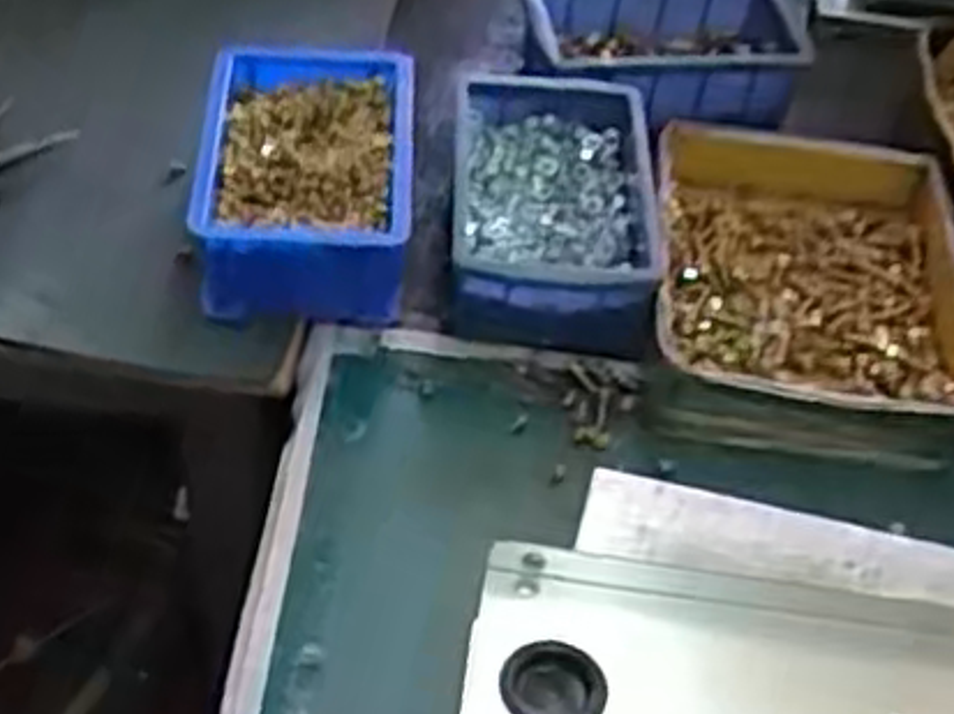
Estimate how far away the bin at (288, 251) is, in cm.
64.1
